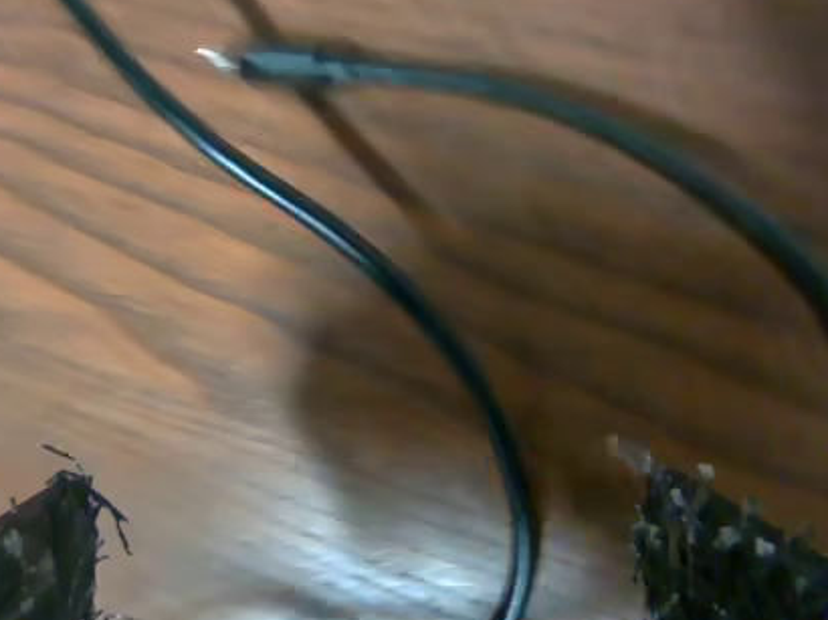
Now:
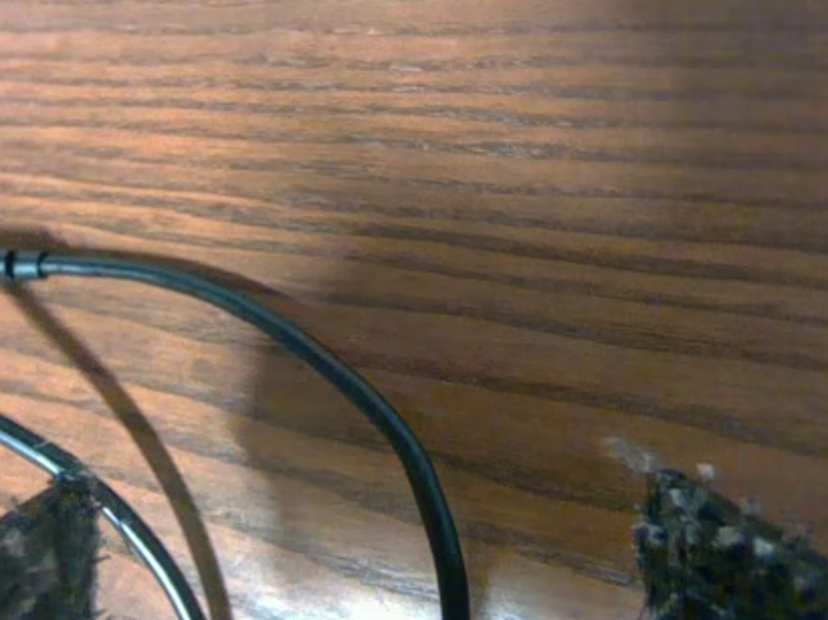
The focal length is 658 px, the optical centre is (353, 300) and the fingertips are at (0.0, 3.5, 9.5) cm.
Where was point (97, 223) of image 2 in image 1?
[425, 37]
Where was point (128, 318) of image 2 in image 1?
[453, 146]
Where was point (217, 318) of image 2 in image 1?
[562, 153]
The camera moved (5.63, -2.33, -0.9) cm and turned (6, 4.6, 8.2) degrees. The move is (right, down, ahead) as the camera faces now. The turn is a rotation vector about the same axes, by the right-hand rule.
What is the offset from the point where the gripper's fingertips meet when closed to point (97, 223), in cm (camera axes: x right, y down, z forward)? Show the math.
Same point in image 1: (425, 37)
Lens distortion: small
With the camera's turn undone = (425, 37) rotated by (-6, -4.6, -8.2) degrees = (339, 111)
Disparity in x = 339 - 97 = 242 px
Pixels from centre = 339 - 353 = -14 px
Depth = (focal length · move right - pixels from centre · move ahead) / disparity = (658 · 5.63 - (-14) · (-0.9)) / 242 = (3704.54 - 12.6) / 242 = 3691.94 / 242 = 15.3 cm
Right of the camera = (x - centre x) · depth / focal length = (97 - 353) · 15.3 / 658 = -6.0 cm
Down from the camera = (y - centre y) · depth / focal length = (223 - 300) · 15.3 / 658 = -1.8 cm
Offset = (right, down, depth) - fingertips = (-6.0, -1.8, 15.3) - (0.0, 3.5, 9.5) = (-6.0, -5.3, 5.8) cm
Between the fingers? no
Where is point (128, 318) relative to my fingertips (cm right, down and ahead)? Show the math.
Same point in image 1: (453, 146)
Lens distortion: small
With the camera's turn undone = (453, 146) rotated by (-6, -4.6, -8.2) degrees = (381, 209)
Disparity in x = 381 - 128 = 253 px
Pixels from centre = 381 - 353 = 28 px
Depth = (focal length · move right - pixels from centre · move ahead) / disparity = (658 · 5.63 - 28 · (-0.9)) / 253 = (3704.54 - (-25.2)) / 253 = 3729.74 / 253 = 14.7 cm
Right of the camera = (x - centre x) · depth / focal length = (128 - 353) · 14.7 / 658 = -5.0 cm
Down from the camera = (y - centre y) · depth / focal length = (318 - 300) · 14.7 / 658 = 0.4 cm
Offset = (right, down, depth) - fingertips = (-5.0, 0.4, 14.7) - (0.0, 3.5, 9.5) = (-5.0, -3.1, 5.2) cm
Between the fingers? no
